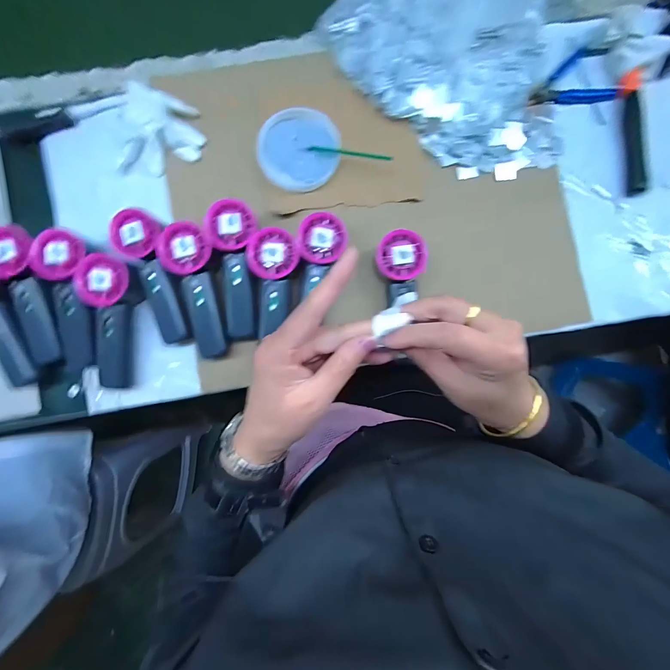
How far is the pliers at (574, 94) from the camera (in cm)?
43.0
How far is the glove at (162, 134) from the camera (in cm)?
40.2
